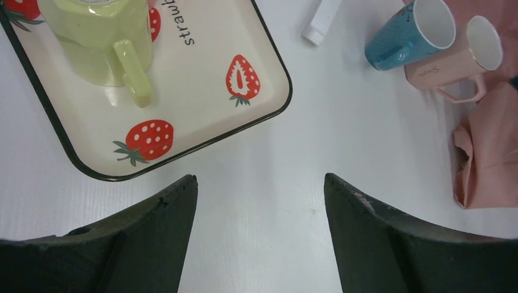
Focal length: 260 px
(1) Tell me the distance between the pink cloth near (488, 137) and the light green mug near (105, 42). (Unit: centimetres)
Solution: 55.9
